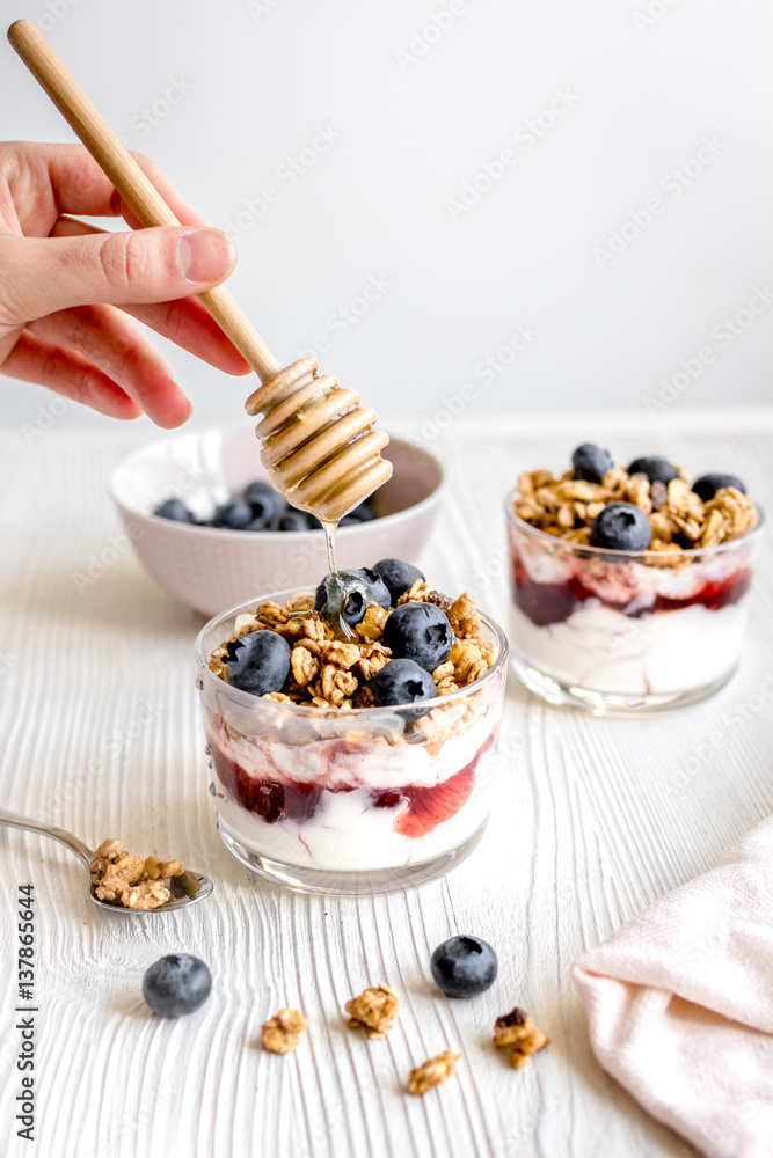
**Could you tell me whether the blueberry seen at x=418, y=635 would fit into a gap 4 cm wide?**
Yes

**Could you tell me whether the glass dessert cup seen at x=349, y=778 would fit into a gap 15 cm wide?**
Yes

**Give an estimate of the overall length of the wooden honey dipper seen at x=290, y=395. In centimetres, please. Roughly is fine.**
15

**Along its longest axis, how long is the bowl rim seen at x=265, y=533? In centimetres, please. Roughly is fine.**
11

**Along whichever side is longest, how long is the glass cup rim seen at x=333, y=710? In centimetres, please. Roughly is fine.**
7

